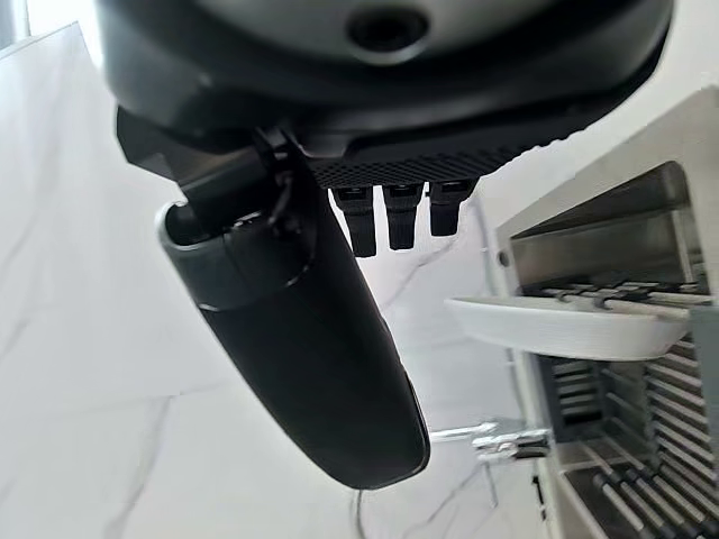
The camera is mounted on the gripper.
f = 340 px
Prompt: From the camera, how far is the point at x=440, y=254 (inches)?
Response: ~23.2 in.

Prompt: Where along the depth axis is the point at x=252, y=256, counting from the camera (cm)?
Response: ~6.3 cm.

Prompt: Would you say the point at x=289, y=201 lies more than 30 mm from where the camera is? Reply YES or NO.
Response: YES.

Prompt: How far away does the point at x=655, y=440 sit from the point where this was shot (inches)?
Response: ~12.9 in.

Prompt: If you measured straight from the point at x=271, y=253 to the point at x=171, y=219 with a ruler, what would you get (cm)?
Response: ~2.1 cm.

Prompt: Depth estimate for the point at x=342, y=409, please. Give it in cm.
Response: ~8.1 cm.

